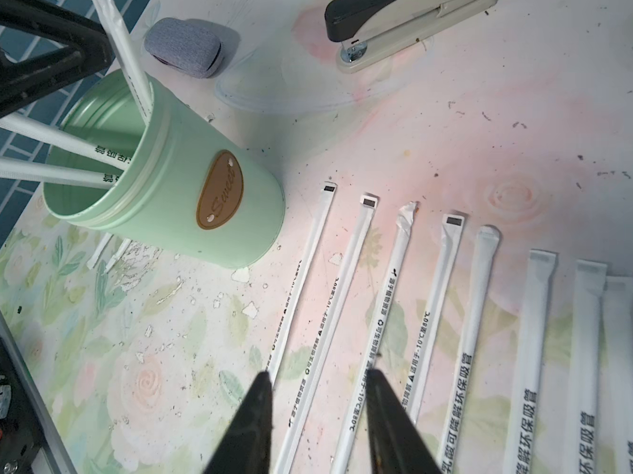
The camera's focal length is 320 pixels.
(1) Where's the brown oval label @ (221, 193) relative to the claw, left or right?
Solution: I'd say left.
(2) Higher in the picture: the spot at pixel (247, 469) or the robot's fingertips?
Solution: In the picture, the robot's fingertips appear higher than the spot at pixel (247, 469).
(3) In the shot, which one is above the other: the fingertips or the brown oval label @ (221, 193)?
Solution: In the shot, the brown oval label @ (221, 193) is above the fingertips.
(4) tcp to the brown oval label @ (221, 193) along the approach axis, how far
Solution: 152 millimetres from the fingertips.
